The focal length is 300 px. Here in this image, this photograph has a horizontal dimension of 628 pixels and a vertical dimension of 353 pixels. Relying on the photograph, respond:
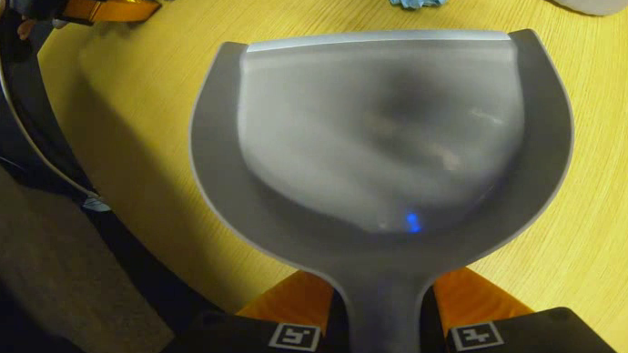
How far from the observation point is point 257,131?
0.568 ft

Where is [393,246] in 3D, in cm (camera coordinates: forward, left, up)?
(14.1, -3.9, -4.1)

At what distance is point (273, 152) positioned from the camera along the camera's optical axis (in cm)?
17.0

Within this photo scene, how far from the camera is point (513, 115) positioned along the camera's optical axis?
0.133 m

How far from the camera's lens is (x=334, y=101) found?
0.534 ft

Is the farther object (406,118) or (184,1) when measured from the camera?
(184,1)

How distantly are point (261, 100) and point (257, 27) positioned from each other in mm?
99

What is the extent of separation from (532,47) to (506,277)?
6.66 inches

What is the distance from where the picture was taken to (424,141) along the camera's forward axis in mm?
151

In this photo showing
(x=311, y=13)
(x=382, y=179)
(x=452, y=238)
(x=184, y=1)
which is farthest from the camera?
(x=184, y=1)

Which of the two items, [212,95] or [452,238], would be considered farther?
[212,95]

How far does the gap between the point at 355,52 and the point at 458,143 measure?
0.085 meters

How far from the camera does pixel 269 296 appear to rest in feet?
0.362

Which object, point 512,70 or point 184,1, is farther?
point 184,1

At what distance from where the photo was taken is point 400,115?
0.154 meters

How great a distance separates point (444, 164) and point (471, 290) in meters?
0.082

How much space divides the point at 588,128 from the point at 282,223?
223 mm

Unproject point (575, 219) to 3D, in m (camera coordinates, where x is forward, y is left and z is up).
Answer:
(0.141, -0.176, -0.046)

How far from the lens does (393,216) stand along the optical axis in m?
0.152

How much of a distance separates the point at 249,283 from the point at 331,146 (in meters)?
0.130

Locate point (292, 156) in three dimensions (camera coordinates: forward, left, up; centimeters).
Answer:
(16.8, 1.2, 1.2)

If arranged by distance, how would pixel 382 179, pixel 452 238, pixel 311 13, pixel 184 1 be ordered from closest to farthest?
pixel 452 238
pixel 382 179
pixel 311 13
pixel 184 1

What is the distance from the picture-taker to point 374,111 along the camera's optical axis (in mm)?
158
